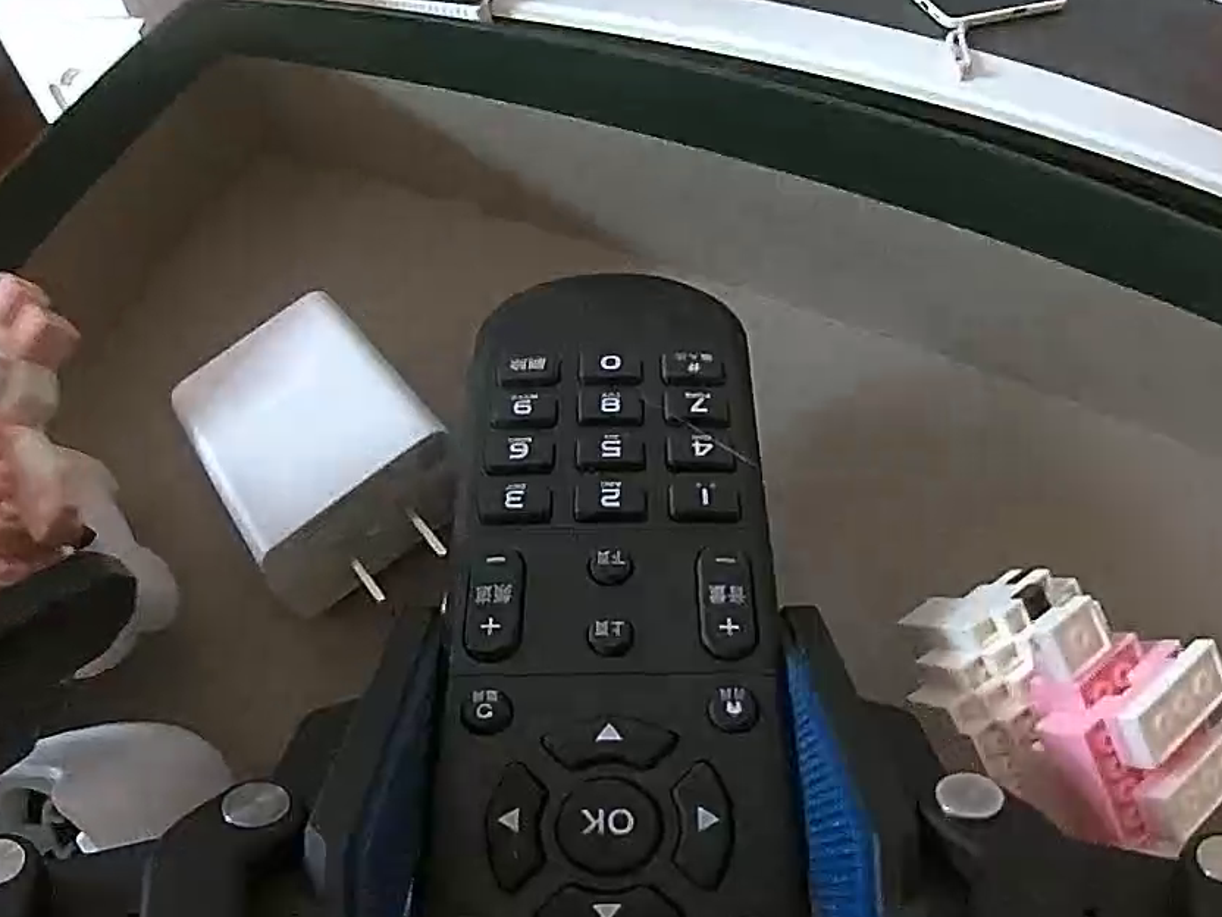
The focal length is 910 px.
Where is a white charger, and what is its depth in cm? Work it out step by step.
Pixel: (307, 451)
Edges: (227, 514), (408, 385)
Size in the image = √((408 − 227)² + (514 − 385)²) = 222 px
True size ≈ 3.8 cm
Distance from the camera = focal length × true size ÷ size in the image = 910 × 3.8 ÷ 222 = 15.6 cm
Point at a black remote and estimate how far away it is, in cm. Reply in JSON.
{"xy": [608, 723], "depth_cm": 9.7}
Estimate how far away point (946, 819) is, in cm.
7.1
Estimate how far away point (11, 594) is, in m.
0.089
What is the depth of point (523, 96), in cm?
17.3
